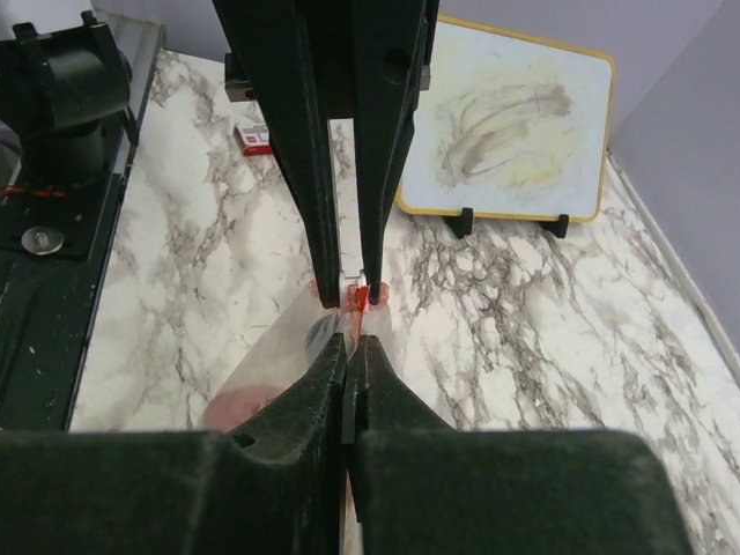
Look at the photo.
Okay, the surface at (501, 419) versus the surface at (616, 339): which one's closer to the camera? The surface at (501, 419).
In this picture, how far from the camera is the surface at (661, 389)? 54.9 cm.
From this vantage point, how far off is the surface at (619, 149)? 87.3 cm.
